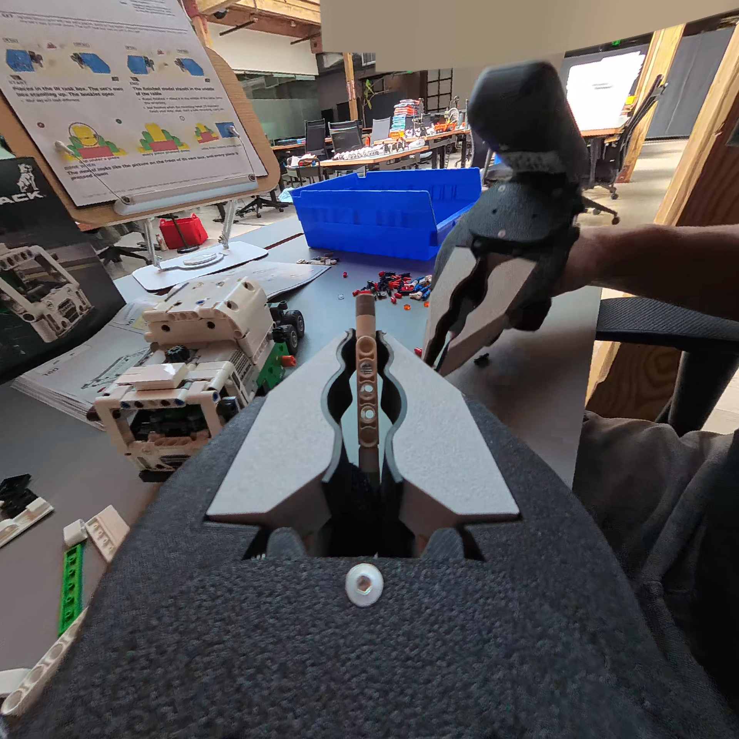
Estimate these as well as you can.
> What's the depth to the booklet at (60, 383)? Roughly is fine. Write numbers in words.
thirty-two centimetres
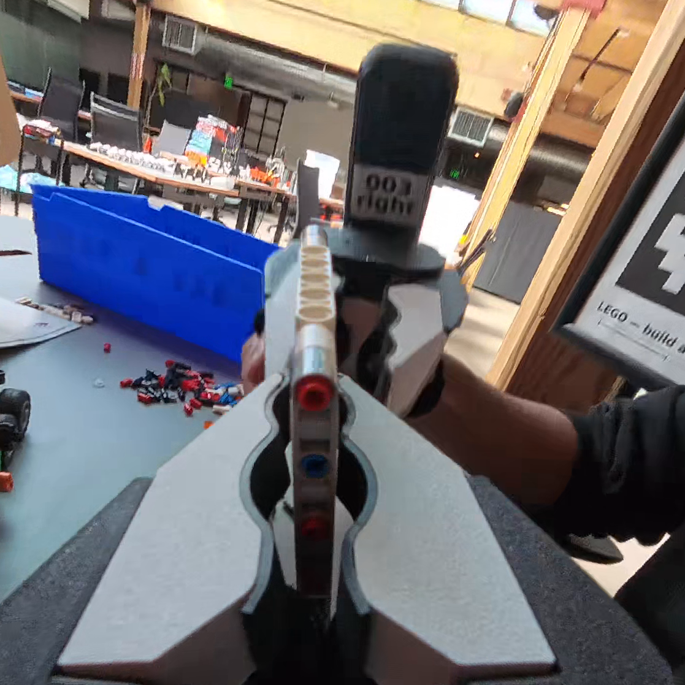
> What's the depth to pixel (669, 163)? Roughly is fine. Write numbers in words.
sixty-six centimetres
